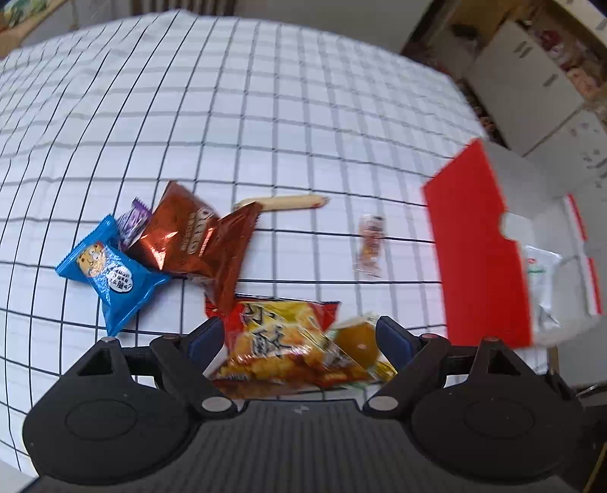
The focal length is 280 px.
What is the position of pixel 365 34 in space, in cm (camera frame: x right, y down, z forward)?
(27.5, -92.8, 91.8)

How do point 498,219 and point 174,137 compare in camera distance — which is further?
point 174,137

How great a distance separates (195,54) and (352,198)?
30.2 centimetres

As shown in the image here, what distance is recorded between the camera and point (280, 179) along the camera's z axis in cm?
26.7

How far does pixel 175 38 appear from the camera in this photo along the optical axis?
31.2 centimetres

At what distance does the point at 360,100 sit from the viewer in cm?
34.7

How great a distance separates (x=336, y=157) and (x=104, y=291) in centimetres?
25.5

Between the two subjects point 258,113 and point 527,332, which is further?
point 258,113

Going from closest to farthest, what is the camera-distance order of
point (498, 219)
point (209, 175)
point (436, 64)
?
point (498, 219)
point (209, 175)
point (436, 64)

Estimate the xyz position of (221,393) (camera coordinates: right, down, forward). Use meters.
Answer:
(-0.020, 0.036, 0.064)

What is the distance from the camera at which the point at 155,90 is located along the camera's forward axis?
0.269 meters

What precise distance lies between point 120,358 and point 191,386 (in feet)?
0.093

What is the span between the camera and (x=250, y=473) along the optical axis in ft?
0.128

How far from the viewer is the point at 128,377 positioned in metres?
0.063

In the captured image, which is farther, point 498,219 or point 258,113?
point 258,113

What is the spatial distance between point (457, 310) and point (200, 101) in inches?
14.00

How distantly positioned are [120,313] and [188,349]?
11.3 cm

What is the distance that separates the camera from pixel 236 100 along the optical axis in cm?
29.1

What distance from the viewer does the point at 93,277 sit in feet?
0.517

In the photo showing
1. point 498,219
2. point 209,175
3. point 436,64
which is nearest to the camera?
point 498,219

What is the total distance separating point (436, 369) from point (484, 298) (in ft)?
0.610

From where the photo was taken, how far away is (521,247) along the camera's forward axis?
345 mm

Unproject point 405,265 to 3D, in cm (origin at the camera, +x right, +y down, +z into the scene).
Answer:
(10.4, 1.2, 27.0)
